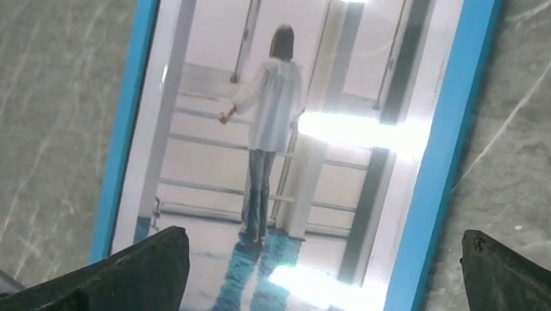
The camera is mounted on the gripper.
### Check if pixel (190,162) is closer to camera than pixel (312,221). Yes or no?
no

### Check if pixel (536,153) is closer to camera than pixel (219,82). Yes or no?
yes

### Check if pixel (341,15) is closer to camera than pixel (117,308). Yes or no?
no

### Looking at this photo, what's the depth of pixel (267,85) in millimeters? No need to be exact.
397

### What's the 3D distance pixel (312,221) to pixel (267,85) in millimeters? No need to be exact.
120

